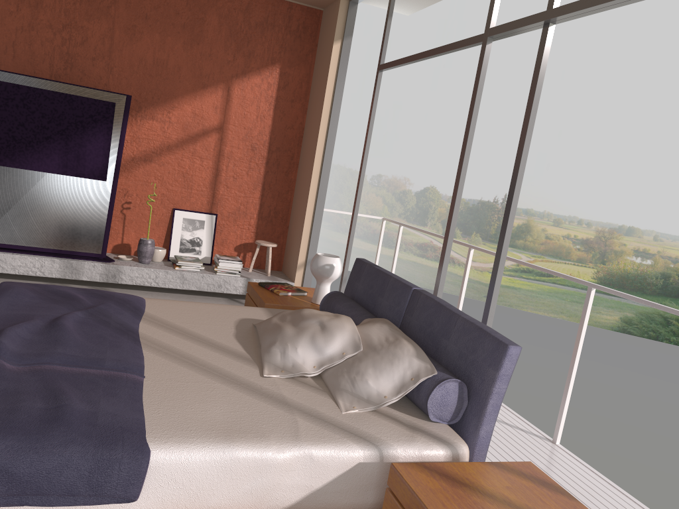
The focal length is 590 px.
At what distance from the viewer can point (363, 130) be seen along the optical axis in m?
23.3

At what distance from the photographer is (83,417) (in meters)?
1.81

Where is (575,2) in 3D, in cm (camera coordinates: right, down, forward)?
(109, -116, 271)

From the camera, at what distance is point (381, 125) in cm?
2305

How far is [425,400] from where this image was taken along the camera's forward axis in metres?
2.31

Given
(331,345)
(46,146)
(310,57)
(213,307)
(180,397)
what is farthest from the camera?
(310,57)

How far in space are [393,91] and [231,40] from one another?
1754 centimetres

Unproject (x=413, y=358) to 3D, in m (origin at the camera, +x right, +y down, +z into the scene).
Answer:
(0.31, 0.43, 2.45)

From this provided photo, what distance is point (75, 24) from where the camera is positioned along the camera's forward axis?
5569 millimetres

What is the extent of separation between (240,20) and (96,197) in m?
2.32

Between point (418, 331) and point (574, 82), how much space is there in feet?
67.0

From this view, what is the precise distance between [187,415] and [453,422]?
1036 mm

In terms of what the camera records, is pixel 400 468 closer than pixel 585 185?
Yes

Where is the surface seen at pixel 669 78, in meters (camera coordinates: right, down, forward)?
(10.98, -5.86, 19.57)

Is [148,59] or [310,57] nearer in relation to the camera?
[148,59]

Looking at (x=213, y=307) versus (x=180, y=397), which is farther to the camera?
(x=213, y=307)

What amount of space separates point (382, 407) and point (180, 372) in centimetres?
83

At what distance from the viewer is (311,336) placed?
268 centimetres

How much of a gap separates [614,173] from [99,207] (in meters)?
19.1

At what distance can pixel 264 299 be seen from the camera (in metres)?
3.91

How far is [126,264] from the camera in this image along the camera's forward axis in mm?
5661

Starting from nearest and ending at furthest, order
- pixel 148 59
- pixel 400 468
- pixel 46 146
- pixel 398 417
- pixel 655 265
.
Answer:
pixel 400 468 → pixel 398 417 → pixel 46 146 → pixel 148 59 → pixel 655 265

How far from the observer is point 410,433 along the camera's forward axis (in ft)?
7.11
